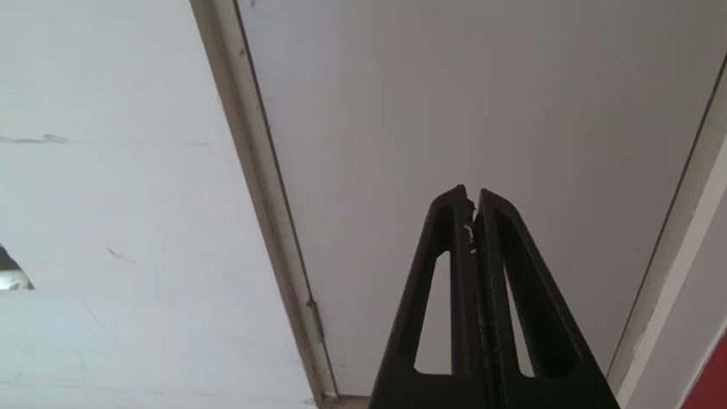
Say whether the surface at (511, 54) sits closer to the lens than the surface at (196, 405) does.
yes
Which has more distance from the camera: the surface at (127, 26) or the surface at (348, 408)?
the surface at (348, 408)
How far off is the surface at (709, 261) from whoever took this picture (metres)?
~0.666 m
I'd like the distance from the camera to the surface at (438, 132). I need it in metres.
~0.644 m
Could you estimate how far the surface at (683, 283) is from the camera (metres)?
~0.699 m
Q: distance between the surface at (196, 405) and the surface at (709, 261) (metres)?
~0.952 m
